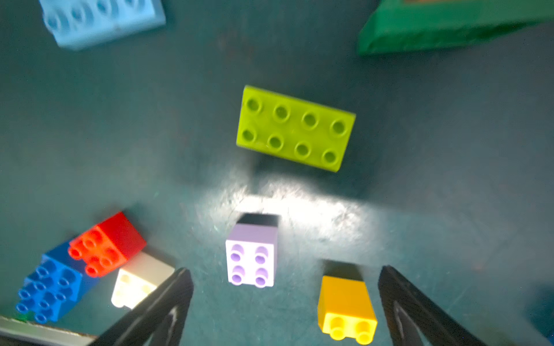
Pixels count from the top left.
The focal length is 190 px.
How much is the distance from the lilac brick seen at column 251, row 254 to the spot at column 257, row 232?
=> 0.6in or so.
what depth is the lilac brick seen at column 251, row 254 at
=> About 5.1in from the camera.
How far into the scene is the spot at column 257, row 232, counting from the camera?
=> The spot at column 257, row 232 sits about 5.4in away.
